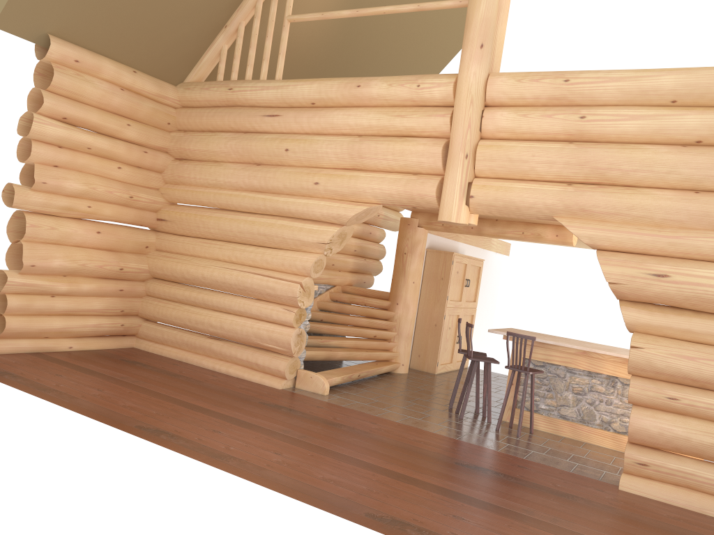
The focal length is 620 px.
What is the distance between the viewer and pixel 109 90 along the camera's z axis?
9123 mm

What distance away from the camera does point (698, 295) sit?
6.21 metres

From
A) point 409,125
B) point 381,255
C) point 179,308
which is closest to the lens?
point 409,125

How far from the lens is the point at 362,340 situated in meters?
11.1

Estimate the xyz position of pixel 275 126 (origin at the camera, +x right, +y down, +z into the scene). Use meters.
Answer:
(-1.23, -2.11, 9.26)

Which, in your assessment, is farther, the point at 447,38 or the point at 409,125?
the point at 447,38

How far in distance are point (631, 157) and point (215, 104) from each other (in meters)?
6.36

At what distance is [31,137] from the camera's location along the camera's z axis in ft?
27.2

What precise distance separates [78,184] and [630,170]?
7.33m

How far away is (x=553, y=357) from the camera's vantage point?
336 inches

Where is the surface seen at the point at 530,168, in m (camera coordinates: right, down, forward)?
(2.03, -1.16, 7.23)

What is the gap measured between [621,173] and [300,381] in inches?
199

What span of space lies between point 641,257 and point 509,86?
253 centimetres

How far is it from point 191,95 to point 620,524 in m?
8.52

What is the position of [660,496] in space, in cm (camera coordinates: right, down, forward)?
(306, 231, 623)

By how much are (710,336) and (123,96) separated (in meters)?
8.42

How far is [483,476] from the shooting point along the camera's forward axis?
6194 millimetres

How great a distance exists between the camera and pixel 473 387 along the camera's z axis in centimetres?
1117

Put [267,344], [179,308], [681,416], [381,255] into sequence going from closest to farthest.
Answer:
[681,416]
[267,344]
[179,308]
[381,255]

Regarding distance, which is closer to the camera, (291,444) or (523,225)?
(291,444)

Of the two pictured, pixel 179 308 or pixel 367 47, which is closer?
pixel 179 308

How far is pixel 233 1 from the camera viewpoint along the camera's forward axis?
381 inches

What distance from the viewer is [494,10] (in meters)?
7.57
